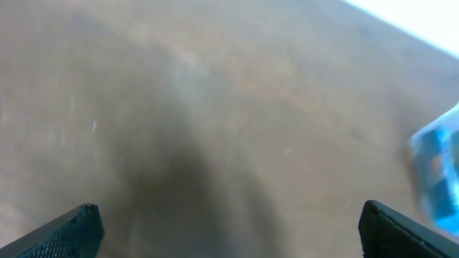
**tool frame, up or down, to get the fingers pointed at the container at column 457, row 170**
down

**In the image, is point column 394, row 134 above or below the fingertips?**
above

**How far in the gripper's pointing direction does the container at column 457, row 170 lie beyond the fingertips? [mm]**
132mm

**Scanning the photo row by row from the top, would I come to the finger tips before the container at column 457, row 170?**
no

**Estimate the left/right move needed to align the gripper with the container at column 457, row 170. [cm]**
21.4cm right

